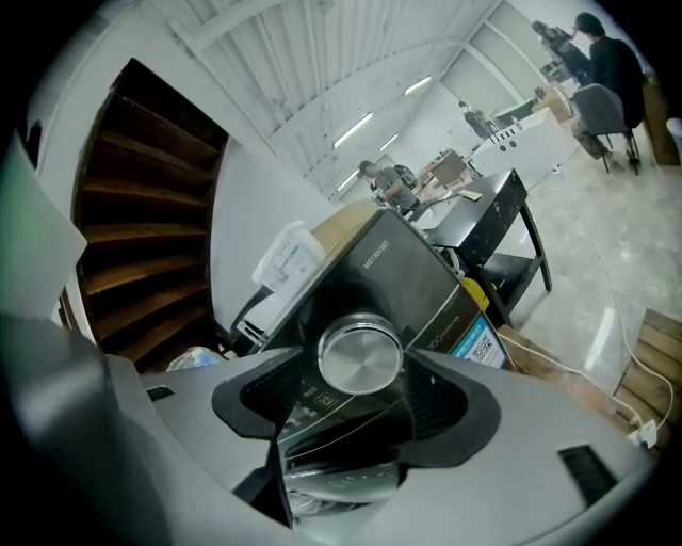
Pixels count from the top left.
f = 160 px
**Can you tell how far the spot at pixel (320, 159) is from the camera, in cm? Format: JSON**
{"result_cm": 350.7}

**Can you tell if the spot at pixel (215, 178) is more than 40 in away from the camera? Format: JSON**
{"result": true}

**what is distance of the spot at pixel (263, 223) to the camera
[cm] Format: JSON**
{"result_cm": 146.6}

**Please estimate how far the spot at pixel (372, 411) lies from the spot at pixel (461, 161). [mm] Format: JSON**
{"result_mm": 4901}

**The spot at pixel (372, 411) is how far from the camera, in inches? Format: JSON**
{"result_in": 5.0}

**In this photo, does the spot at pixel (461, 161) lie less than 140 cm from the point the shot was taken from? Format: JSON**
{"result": false}

